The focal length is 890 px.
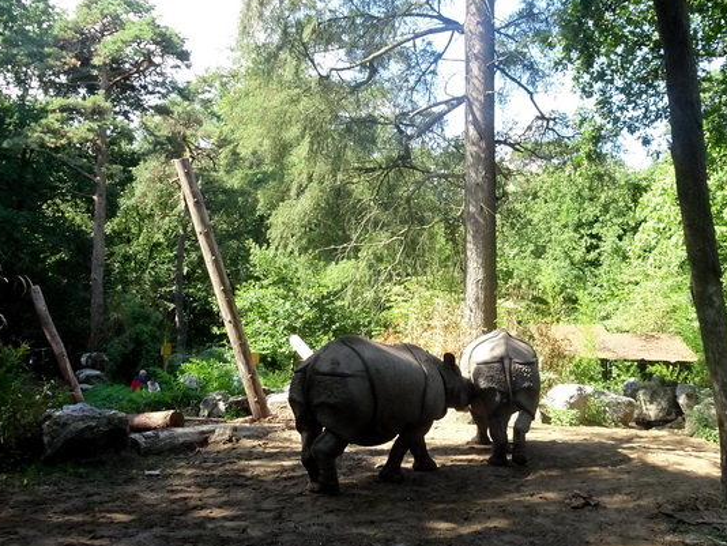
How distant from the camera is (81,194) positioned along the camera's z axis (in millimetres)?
30288

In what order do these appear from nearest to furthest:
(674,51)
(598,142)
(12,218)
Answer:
(674,51)
(598,142)
(12,218)

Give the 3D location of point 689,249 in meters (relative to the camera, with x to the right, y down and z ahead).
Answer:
(2.93, -0.21, 7.86)

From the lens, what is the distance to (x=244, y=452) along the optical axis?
11.0m

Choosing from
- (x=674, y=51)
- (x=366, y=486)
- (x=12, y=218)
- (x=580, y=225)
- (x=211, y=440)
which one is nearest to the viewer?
(x=674, y=51)

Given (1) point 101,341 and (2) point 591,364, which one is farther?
(1) point 101,341

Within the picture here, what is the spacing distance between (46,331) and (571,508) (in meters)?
8.90

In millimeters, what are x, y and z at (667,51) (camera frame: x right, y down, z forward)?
(2663, -1940, 7696)

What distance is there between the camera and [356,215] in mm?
18584

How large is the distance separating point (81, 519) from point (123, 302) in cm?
2270

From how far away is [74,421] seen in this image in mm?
10031

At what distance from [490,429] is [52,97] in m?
25.7

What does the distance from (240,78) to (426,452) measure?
493 inches

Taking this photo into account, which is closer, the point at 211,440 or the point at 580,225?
the point at 211,440

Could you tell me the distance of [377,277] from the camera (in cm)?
1850

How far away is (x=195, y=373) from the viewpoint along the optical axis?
60.5 ft

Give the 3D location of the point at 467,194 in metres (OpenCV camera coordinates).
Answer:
(1.85, -1.39, 15.67)

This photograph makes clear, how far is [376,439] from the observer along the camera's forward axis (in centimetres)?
877

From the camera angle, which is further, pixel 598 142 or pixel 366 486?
pixel 598 142

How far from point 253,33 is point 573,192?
695 centimetres

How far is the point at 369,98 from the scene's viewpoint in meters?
18.1

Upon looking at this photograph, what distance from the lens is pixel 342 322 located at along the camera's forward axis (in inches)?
837

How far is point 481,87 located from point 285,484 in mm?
8817
